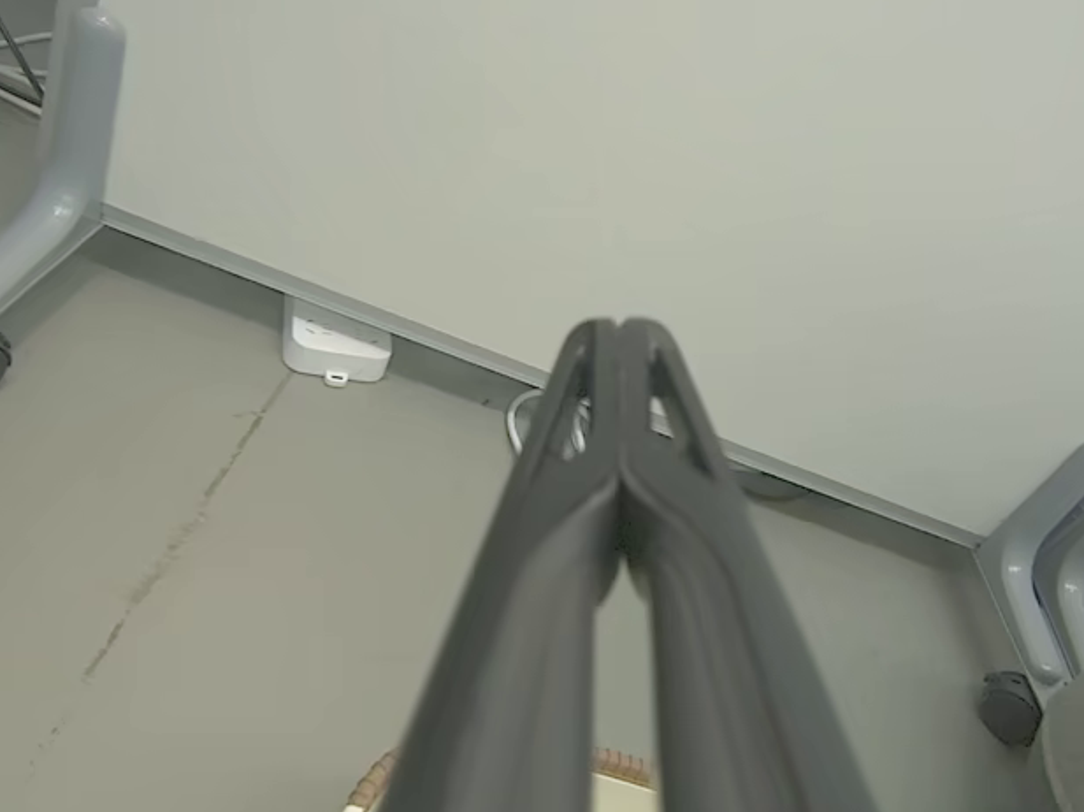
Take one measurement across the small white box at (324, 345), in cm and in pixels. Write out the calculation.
True span ≈ 9.5 cm
Edge pixels: (286, 331), (386, 369)
Apparent span = √((386 − 286)² + (369 − 331)²) = 107 px
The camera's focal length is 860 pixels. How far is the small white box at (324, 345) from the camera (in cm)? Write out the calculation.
Distance from the camera = focal length × true span / apparent span = 860 × 9.5 / 107 = 76.4 cm
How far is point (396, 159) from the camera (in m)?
0.689
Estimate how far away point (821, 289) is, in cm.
74.8
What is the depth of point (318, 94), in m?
0.662
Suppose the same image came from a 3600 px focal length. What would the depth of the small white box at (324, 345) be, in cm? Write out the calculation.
Distance from the camera = focal length × true span / apparent span = 3600 × 9.5 / 107 = 319.6 cm
